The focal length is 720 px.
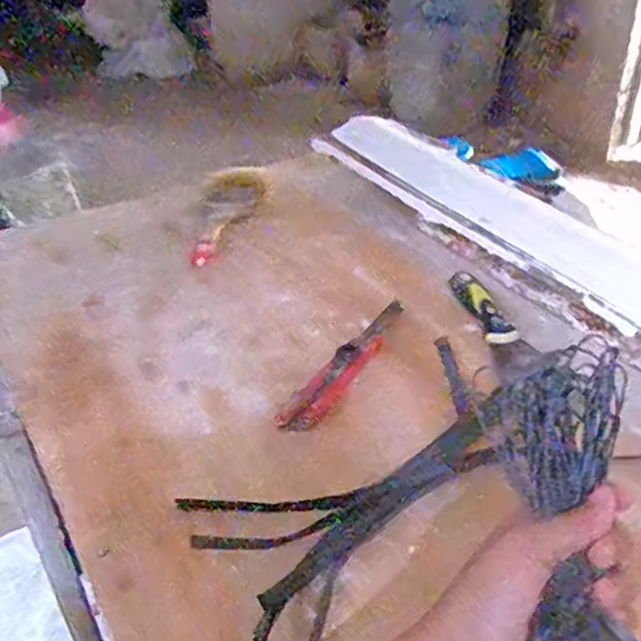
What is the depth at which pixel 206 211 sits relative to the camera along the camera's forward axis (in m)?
0.847

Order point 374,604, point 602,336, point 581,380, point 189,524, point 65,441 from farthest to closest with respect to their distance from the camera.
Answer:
point 602,336
point 65,441
point 189,524
point 374,604
point 581,380

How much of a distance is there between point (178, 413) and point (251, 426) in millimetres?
62

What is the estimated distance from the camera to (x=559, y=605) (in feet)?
1.053

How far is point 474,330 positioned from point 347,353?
12.4cm

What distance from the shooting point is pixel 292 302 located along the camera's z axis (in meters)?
0.714

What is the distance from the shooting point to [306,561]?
46.2 centimetres

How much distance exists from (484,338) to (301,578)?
296 millimetres

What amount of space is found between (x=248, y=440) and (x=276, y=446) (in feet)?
0.078

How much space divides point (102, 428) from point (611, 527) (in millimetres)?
389

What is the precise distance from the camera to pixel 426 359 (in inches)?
24.91

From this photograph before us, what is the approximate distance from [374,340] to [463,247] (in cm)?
18.0

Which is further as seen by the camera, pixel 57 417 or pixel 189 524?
pixel 57 417

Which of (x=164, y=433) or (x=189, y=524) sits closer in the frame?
(x=189, y=524)

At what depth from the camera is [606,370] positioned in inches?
14.28

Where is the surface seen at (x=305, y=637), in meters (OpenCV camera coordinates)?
(-0.009, 0.191, 0.428)

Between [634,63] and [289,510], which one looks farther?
[634,63]

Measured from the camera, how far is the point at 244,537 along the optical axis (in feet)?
1.563

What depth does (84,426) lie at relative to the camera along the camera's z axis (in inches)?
22.64

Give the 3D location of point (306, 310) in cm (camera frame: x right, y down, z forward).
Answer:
(-1.3, -0.9, 70.1)

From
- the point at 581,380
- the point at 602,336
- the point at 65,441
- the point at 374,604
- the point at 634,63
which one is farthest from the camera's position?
the point at 634,63

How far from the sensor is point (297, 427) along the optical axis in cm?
56.3

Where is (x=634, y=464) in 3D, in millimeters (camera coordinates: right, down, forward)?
(230, 106, 523)
